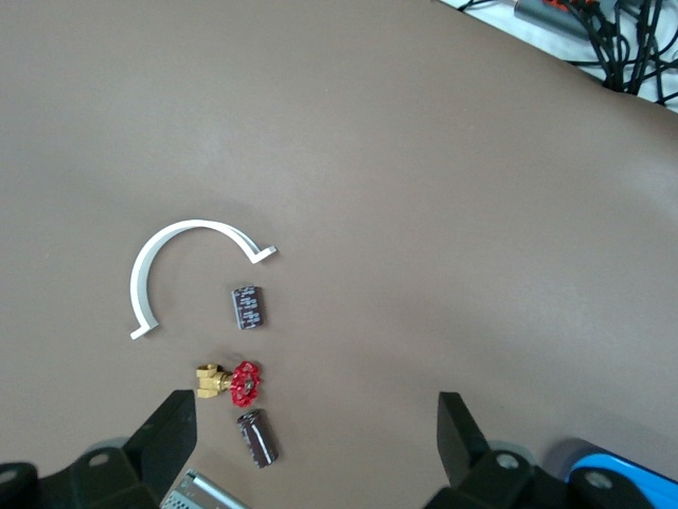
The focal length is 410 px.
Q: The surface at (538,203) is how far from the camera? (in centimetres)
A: About 48.2 centimetres
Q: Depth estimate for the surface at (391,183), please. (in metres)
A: About 0.488 metres
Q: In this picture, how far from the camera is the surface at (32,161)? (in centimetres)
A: About 50.5 centimetres
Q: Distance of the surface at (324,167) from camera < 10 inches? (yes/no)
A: No
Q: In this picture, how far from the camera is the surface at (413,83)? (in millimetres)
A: About 481 millimetres
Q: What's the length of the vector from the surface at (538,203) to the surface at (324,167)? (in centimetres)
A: About 25.6 centimetres
